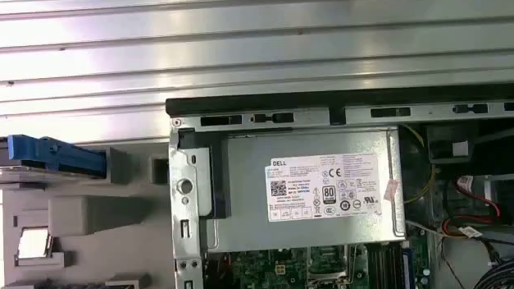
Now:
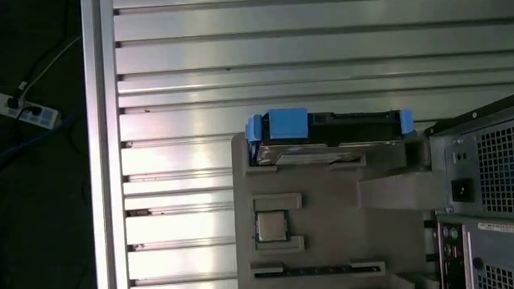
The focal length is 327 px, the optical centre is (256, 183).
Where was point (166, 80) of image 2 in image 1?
out of view
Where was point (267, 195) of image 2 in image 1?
[29, 212]
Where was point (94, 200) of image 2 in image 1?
out of view
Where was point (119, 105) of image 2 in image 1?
out of view
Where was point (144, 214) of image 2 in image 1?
out of view
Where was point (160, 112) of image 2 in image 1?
out of view
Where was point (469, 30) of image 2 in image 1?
[255, 41]
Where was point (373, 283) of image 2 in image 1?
out of view
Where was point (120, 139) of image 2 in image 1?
out of view
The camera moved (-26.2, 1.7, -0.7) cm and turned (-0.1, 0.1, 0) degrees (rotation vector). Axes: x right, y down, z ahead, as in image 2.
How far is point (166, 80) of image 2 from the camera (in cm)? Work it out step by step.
In image 1: out of view, so can't triangulate
Depth ≈ 38.3 cm
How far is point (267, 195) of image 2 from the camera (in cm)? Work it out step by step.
In image 1: (29, 212)
Lens distortion: small
Corrected for the turn = (29, 212) rotated by (0.1, -0.1, 0) degrees = (28, 211)
Parallax in x = 28 - 267 = -239 px
Pixels from centre = 28 - 256 = -228 px
Depth = (focal length · move right - pixels from centre · move ahead) / parallax = (327 · (-26.2) - (-228) · (-0.7)) / (-239) = (-8567.4 - 159.6) / (-239) = -8727 / (-239) = 36.5 cm
